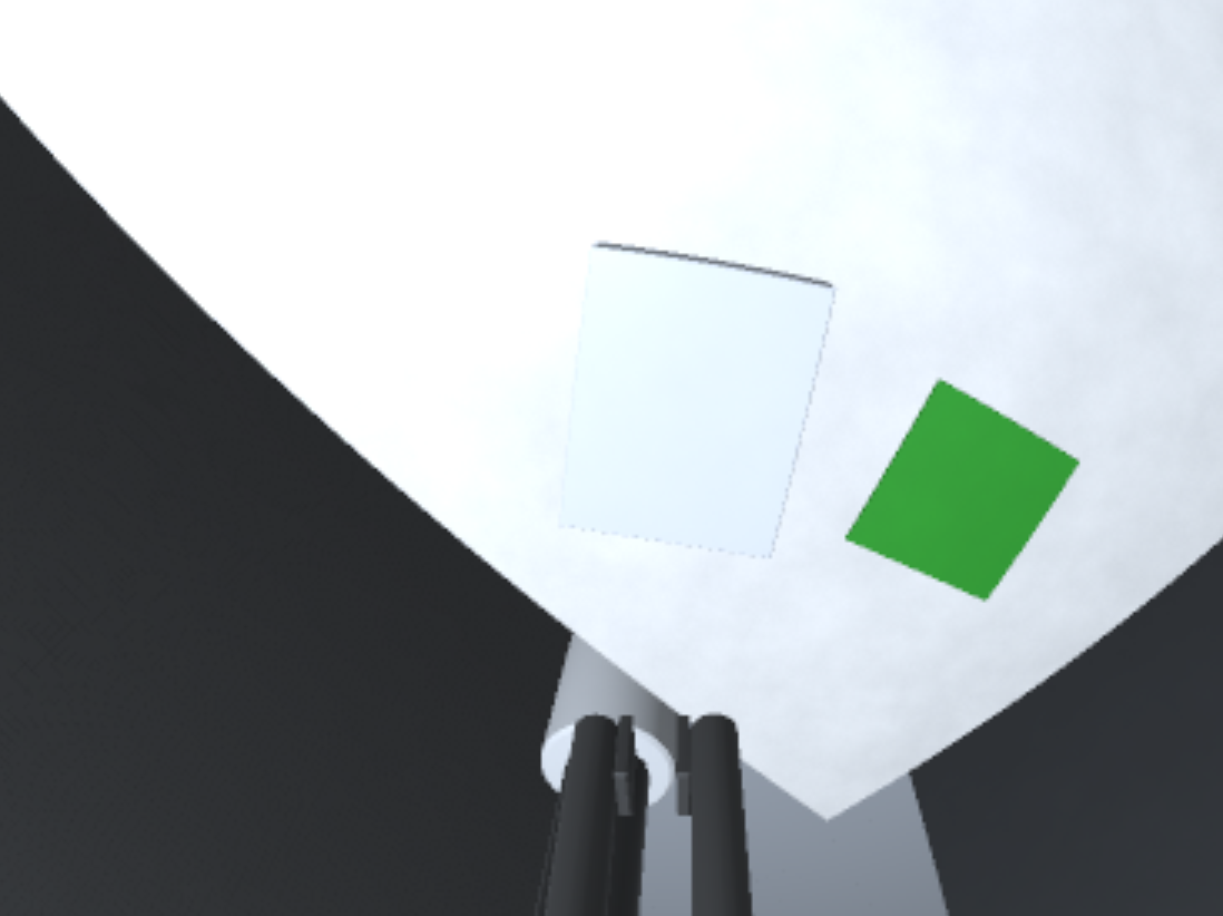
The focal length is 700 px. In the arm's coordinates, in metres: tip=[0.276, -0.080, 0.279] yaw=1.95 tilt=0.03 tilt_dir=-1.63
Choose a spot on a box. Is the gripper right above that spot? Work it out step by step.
Box: pixel (690, 396)
Spot straight below the gripper: (685, 397)
Offset right in the image ≈ 0.002 m
Offset up in the image ≈ 0.000 m
Image right, in the arm's axes = (cos(yaw), sin(yaw)) = (cos(1.95), sin(1.95)) = (-0.370, 0.929)
Image up, in the arm's axes = (-sin(yaw), cos(yaw)) = (-0.929, -0.370)
Move = offset right × image right + offset up × image up = 0.002 × (-0.370, 0.929) + 0.000 × (-0.929, -0.370) = (-0.001, 0.002) m
Goal = tip + move = (0.276, -0.080) + (-0.001, 0.002) = (0.275, -0.078) m
Length of the move = √((-0.001)² + 0.002²) = 0.002 m
Lined up (within 0.02 m)? 0.002 < 0.02, so yes
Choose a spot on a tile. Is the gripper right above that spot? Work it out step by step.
Tile: pixel (964, 493)
Spot straight below the gripper: (685, 397)
Offset right in the image ≈ 0.149 m
Offset up in the image ≈ -0.058 m
Image right, in the arm's axes = (cos(yaw), sin(yaw)) = (cos(1.95), sin(1.95)) = (-0.370, 0.929)
Image up, in the arm's axes = (-sin(yaw), cos(yaw)) = (-0.929, -0.370)
Move = offset right × image right + offset up × image up = 0.149 × (-0.370, 0.929) + (-0.058) × (-0.929, -0.370) = (-0.001, 0.160) m
Goal = tip + move = (0.276, -0.080) + (-0.001, 0.160) = (0.275, 0.080) m
Length of the move = √((-0.001)² + 0.160²) = 0.160 m
Lined up (within 0.02 m)? 0.160 ≥ 0.02, so no
